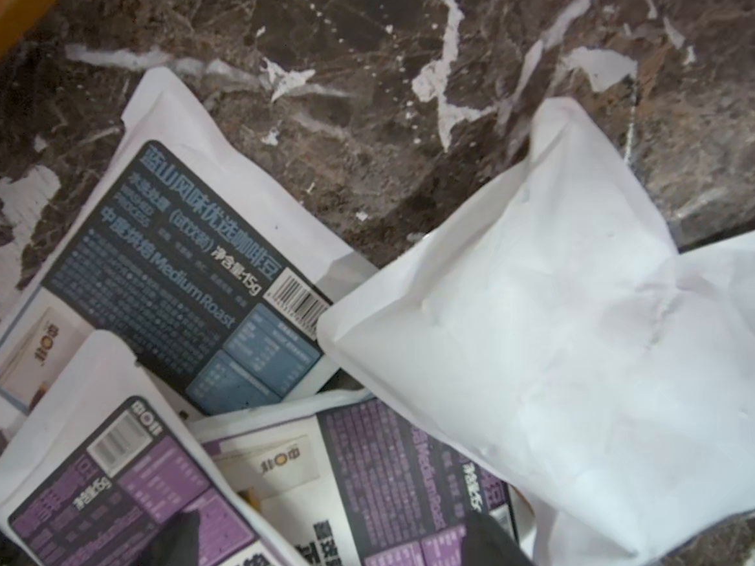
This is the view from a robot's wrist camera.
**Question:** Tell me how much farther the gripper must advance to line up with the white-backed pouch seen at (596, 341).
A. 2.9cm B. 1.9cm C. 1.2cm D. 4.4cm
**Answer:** D

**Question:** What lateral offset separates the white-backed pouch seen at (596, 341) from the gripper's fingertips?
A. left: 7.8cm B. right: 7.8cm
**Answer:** B

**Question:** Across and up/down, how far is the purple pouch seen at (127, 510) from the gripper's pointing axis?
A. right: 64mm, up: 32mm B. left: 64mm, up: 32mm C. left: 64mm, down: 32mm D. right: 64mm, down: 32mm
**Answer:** C

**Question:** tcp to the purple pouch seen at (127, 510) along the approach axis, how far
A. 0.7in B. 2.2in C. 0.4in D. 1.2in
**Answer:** D

